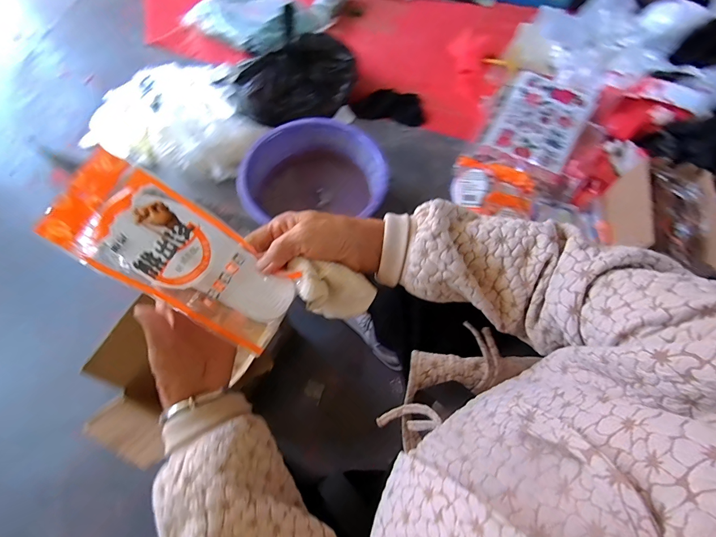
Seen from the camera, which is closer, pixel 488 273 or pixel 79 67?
pixel 488 273

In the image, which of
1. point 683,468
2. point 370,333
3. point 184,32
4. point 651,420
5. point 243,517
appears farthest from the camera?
point 184,32

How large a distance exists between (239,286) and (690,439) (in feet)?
0.998

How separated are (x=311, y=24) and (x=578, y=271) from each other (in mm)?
992

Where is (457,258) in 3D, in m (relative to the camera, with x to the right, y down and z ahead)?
(0.090, -0.009, 0.315)

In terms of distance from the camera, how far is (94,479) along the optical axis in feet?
2.378

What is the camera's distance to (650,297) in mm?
244

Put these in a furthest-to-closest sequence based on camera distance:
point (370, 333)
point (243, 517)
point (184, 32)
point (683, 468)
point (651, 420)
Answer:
point (184, 32)
point (370, 333)
point (243, 517)
point (651, 420)
point (683, 468)

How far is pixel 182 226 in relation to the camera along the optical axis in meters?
0.305

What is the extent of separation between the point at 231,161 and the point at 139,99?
392 millimetres

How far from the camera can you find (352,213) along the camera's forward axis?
0.848m

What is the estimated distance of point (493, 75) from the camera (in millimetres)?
962

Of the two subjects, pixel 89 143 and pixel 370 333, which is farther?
pixel 89 143

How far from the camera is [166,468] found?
28.1 centimetres

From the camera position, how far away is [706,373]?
0.172 meters

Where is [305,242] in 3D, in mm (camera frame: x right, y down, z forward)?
(-46, -23, 307)

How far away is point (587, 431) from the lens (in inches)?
7.83

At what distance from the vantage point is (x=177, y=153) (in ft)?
2.464

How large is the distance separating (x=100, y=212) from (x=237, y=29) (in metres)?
0.899

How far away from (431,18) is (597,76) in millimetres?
494

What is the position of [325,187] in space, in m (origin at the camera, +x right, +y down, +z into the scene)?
(-0.075, -0.188, 0.818)

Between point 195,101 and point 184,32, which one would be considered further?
point 184,32

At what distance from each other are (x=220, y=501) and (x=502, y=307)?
290 millimetres
